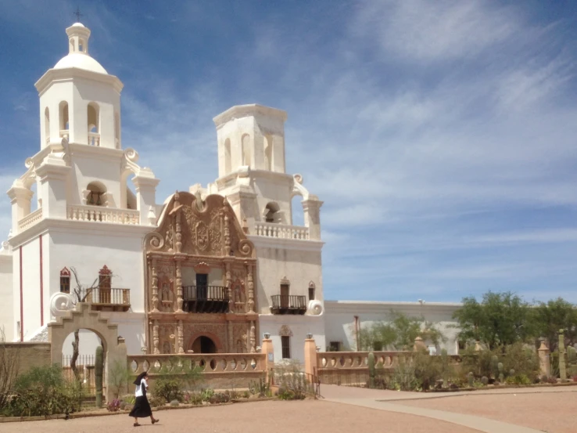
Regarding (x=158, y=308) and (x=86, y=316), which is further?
(x=158, y=308)

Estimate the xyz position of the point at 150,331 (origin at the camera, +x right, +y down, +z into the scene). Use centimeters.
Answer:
(-612, 510, 3556)

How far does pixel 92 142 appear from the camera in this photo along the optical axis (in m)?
37.8

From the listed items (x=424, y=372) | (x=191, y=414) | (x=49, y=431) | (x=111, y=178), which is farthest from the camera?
(x=111, y=178)

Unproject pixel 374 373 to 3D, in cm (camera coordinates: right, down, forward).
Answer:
(344, 632, 3225)

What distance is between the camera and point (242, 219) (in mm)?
40094

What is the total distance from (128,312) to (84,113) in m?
9.71

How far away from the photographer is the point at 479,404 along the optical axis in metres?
25.1

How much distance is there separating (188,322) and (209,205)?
19.3ft

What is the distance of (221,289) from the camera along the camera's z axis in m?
38.1

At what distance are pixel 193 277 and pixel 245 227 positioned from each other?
391 cm

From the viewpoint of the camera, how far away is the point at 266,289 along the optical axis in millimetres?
40094

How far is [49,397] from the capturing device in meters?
22.9

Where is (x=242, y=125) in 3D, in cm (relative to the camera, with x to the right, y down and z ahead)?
(-243, -482, 4259)

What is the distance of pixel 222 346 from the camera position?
37.8 meters

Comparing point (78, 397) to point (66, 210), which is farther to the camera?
point (66, 210)

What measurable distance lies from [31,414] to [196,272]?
1608cm

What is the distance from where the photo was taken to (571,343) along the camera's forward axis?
165 ft

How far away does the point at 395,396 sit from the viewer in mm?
28109

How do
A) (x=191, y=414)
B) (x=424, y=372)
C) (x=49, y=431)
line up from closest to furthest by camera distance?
(x=49, y=431) < (x=191, y=414) < (x=424, y=372)

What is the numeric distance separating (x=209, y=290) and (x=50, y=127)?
10.7m

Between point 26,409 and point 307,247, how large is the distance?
21527 millimetres

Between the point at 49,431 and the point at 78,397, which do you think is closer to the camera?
the point at 49,431
